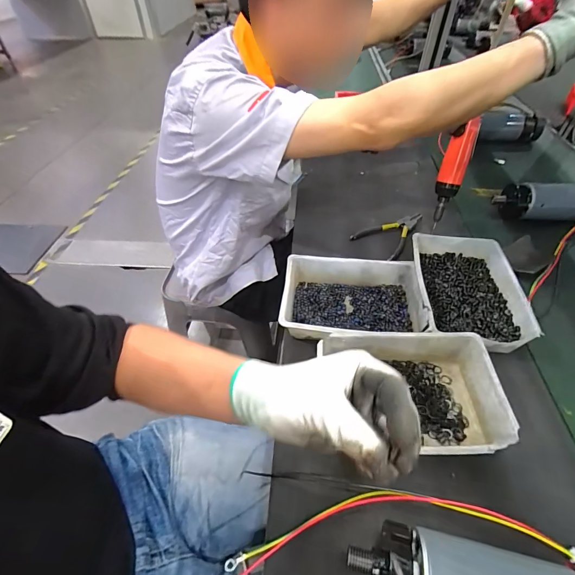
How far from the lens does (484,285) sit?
52.5 cm

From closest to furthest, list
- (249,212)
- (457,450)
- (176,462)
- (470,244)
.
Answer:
(457,450)
(176,462)
(470,244)
(249,212)

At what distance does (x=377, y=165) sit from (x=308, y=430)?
772 millimetres

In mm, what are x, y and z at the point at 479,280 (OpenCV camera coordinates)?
(312, -12, 534)

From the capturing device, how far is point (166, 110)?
1.815 feet

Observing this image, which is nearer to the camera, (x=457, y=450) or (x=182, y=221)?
(x=457, y=450)

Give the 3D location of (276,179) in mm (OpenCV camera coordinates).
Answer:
(-20, -206, 625)

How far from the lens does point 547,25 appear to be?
37.0 centimetres

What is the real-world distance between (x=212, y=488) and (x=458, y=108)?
60.1 centimetres

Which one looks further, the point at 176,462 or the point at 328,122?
the point at 176,462

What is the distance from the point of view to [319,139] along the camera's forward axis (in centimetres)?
44.4

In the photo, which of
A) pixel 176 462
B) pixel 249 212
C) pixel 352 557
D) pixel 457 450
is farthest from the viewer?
pixel 249 212

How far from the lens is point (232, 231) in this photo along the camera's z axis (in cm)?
67.3

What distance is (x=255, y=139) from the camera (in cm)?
48.6

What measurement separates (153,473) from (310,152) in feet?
1.661

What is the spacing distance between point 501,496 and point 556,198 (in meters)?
0.599

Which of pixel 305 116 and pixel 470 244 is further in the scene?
pixel 470 244

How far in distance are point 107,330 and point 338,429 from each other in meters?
0.294

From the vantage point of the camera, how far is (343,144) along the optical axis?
1.468ft

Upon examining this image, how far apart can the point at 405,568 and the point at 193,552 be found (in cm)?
31.8

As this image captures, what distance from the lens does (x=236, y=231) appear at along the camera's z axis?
26.37 inches

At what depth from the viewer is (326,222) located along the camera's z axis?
2.237 feet

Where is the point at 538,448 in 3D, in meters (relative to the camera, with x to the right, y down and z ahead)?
(0.295, 0.189, 0.385)
